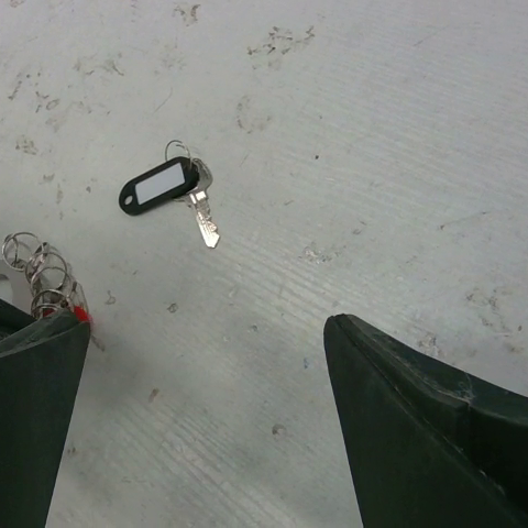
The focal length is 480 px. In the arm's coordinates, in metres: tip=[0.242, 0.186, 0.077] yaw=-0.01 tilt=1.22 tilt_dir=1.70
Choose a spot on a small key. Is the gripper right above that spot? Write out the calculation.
Small key: at (195, 198)
Going straight down, the gripper lands at: (264, 353)
Gap right in the picture ≈ -0.036 m
Gap up in the picture ≈ 0.084 m
Picture right, in the arm's axes = (cos(yaw), sin(yaw)) = (cos(-0.01), sin(-0.01)) = (1.000, -0.010)
Picture up, in the arm's axes = (-sin(yaw), cos(yaw)) = (0.010, 1.000)
Move = gap right · picture right + gap up · picture up = -0.036 · (1.000, -0.010) + 0.084 · (0.010, 1.000) = (-0.035, 0.084) m
Target = tip + move = (0.242, 0.186) + (-0.035, 0.084) = (0.207, 0.270) m
Distance to move = √((-0.035)² + 0.084²) = 0.091 m
Lined up (within 0.02 m)? 0.091 ≥ 0.02, so no
